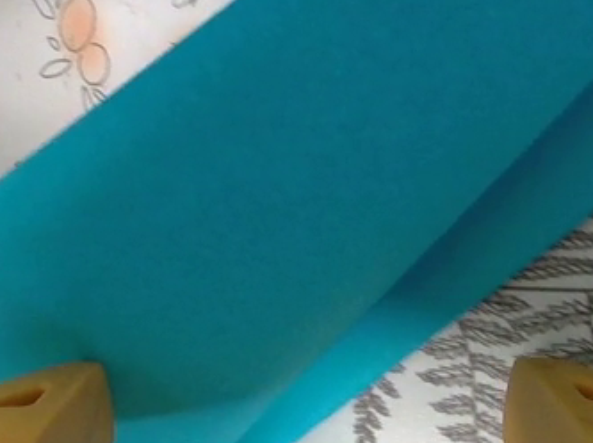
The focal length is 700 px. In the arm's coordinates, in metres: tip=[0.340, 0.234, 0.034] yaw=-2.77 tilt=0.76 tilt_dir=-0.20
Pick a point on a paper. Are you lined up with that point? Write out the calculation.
Paper: pixel (410, 109)
Spot straight below the gripper: (368, 363)
Gap right in the image ≈ 0.017 m
Gap up in the image ≈ 0.039 m
Image right, in the arm's axes = (cos(yaw), sin(yaw)) = (cos(-2.77), sin(-2.77)) = (-0.932, -0.363)
Image up, in the arm's axes = (-sin(yaw), cos(yaw)) = (0.363, -0.932)
Move = gap right * image right + gap up * image up = 0.017 * (-0.932, -0.363) + 0.039 * (0.363, -0.932) = (-0.002, -0.043) m
New position = tip + move = (0.340, 0.234) + (-0.002, -0.043) = (0.338, 0.191) m
Length of the move = sqrt((-0.002)^2 + (-0.043)^2) = 0.043 m
Lined up (within 0.02 m)? 0.043 >= 0.02, so no
